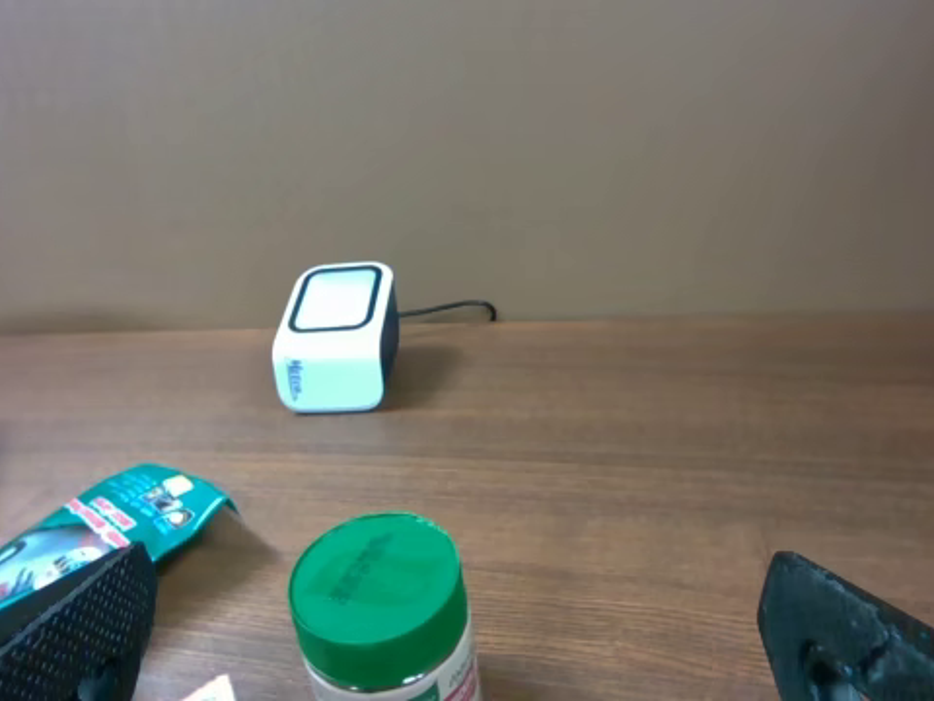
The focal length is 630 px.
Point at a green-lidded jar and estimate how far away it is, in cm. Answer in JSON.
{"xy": [378, 594], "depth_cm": 22.5}
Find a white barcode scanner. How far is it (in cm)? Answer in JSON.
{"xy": [335, 343], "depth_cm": 49.7}
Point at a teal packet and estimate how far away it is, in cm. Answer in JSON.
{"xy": [148, 507], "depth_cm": 37.0}
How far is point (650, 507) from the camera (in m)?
0.373
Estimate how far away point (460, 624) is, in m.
0.228
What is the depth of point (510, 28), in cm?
51.6
